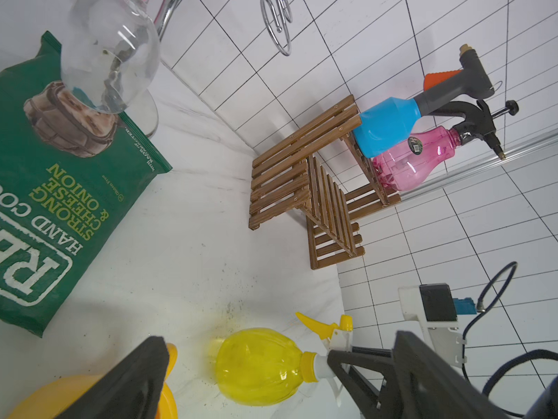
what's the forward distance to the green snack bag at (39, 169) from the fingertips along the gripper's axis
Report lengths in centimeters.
about 15.1 cm
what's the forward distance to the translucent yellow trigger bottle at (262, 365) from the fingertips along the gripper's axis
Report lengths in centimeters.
about 10.8 cm
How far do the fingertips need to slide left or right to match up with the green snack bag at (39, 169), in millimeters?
left 218 mm
